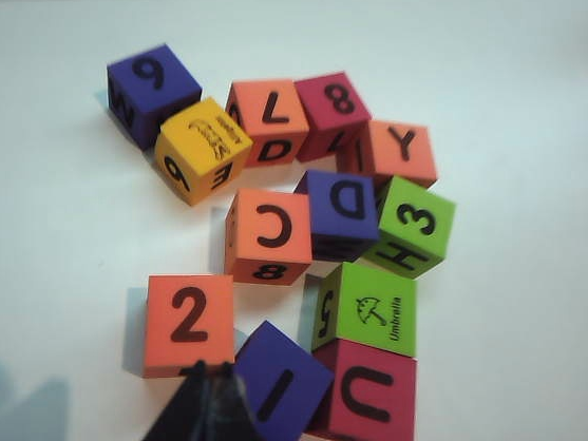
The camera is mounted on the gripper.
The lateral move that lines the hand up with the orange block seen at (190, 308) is 31mm to the left.
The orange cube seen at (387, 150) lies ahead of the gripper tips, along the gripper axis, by 272mm.
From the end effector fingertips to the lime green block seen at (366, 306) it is 222mm.
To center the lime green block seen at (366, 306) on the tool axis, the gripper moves 75mm to the right and 130mm down.
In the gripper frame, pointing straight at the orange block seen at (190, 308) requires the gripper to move down.
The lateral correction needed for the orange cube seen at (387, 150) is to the right.
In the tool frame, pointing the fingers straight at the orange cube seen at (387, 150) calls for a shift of 105mm to the right and 73mm down.
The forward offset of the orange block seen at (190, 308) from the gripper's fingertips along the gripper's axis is 142mm.
